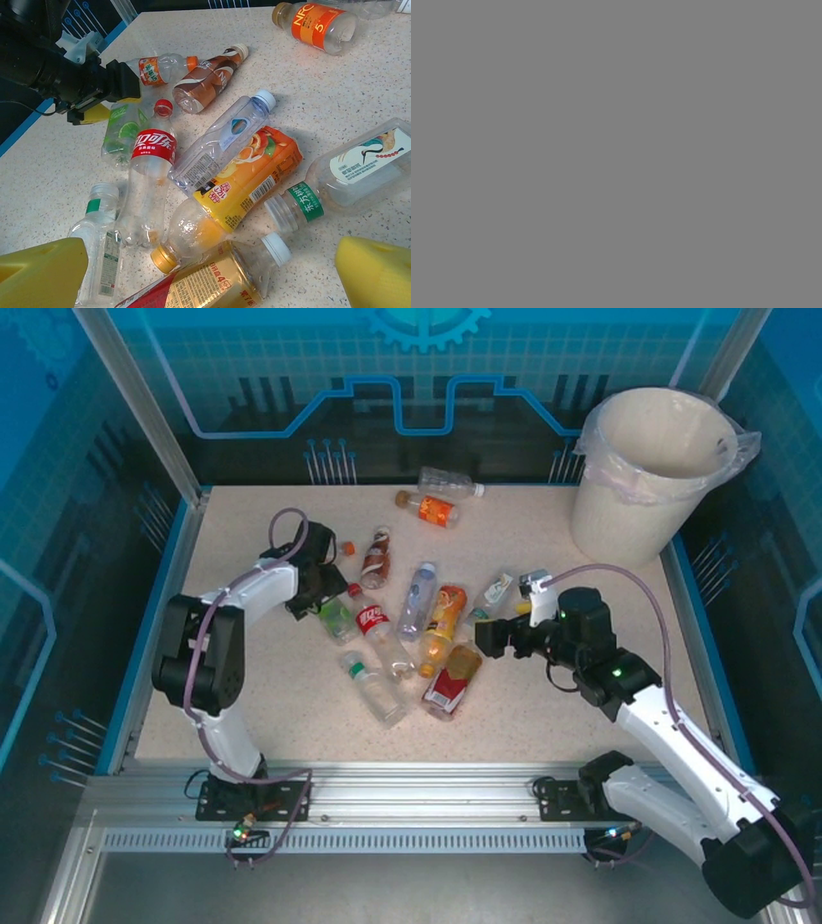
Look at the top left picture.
Do I correct left or right to get aligned with the orange juice bottle seen at column 247, row 176? Answer in JSON. Answer: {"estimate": "right"}
What is the depth gap between the gripper fingertips and the red-and-gold-label bottle seen at column 212, row 282, along the approach direction only (inches)? Roughly is fine. Answer in JSON. Answer: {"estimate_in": 3}
Left or right: where is the red-label cola bottle seen at column 149, row 174 relative to the jaws? Answer in JSON. Answer: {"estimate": "left"}
I need to point straight at the red-and-gold-label bottle seen at column 212, row 282. How much left/right, how much up/down (inches)? Roughly is fine. Answer in JSON. Positive means right and down. Answer: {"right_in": 0, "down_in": 5}
